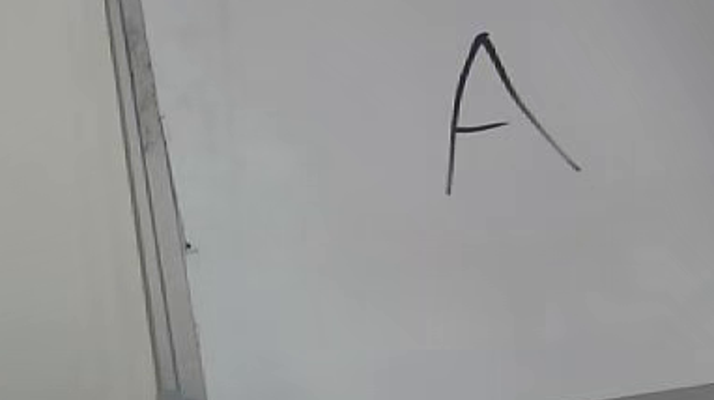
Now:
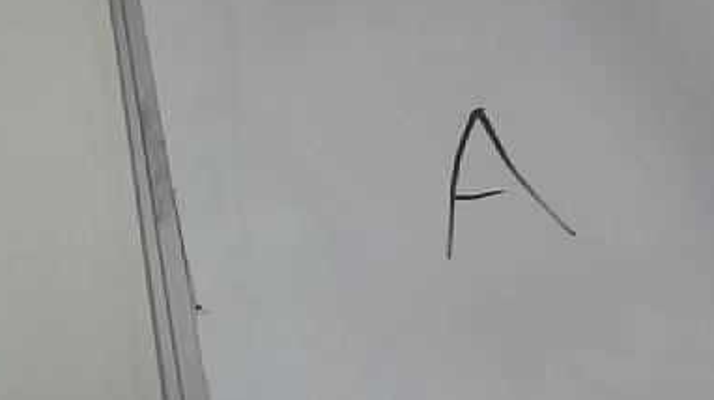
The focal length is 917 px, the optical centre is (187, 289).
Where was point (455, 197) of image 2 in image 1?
[456, 129]
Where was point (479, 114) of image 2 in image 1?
[483, 40]
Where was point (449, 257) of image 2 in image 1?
[449, 193]
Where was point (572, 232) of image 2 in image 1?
[578, 168]
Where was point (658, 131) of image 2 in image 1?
[669, 60]
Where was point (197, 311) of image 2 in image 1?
[186, 249]
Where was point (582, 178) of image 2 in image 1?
[588, 110]
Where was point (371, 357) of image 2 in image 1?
[366, 299]
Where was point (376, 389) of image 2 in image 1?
[371, 333]
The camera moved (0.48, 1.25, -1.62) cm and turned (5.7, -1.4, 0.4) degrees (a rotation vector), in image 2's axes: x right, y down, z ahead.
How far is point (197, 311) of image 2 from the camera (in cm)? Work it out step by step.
Same point in image 1: (186, 249)
Lens distortion: small
With the camera's turn undone = (186, 249) rotated by (-5.7, 1.4, -0.4) degrees = (208, 340)
Disparity in y = 340 − 311 = 29 px
Pixels from centre = 340 − 289 = 51 px
Depth = (focal length × move down − pixels from centre × move ahead) ÷ disparity = (917 × 1.25 − 51 × (-1.62)) ÷ 29 = (1146.25 − (-82.62)) ÷ 29 = 1228.87 ÷ 29 = 42.4 cm
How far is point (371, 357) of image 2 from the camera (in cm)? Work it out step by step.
Same point in image 1: (366, 299)
Lens distortion: small
With the camera's turn undone = (366, 299) rotated by (-5.7, 1.4, -0.4) degrees = (391, 390)
Disparity in y = 390 − 357 = 33 px
Pixels from centre = 390 − 289 = 101 px
Depth = (focal length × move down − pixels from centre × move ahead) ÷ disparity = (917 × 1.25 − 101 × (-1.62)) ÷ 33 = (1146.25 − (-163.62)) ÷ 33 = 1309.87 ÷ 33 = 39.7 cm
